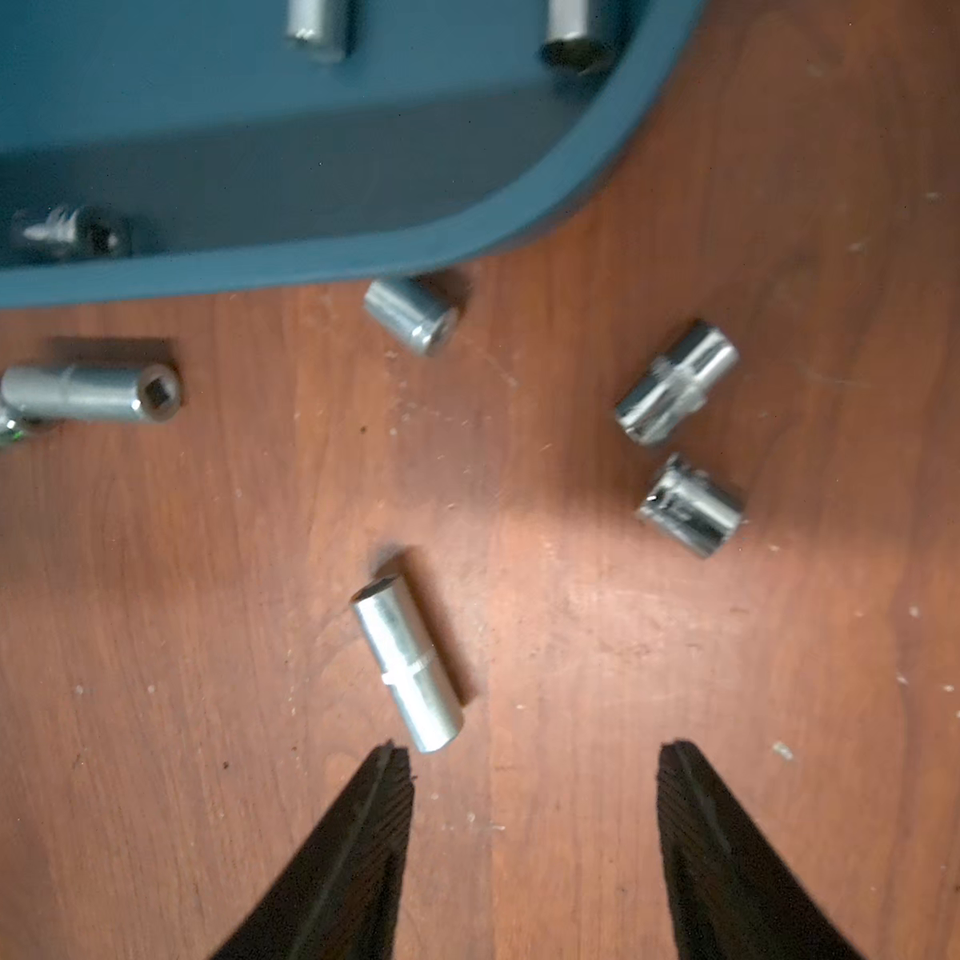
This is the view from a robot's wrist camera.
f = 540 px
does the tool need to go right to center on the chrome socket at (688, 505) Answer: Yes
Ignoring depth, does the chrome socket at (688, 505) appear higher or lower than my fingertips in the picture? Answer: Higher
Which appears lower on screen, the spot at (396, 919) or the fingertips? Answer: The spot at (396, 919)
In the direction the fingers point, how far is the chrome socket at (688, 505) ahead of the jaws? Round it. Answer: 0.05 m
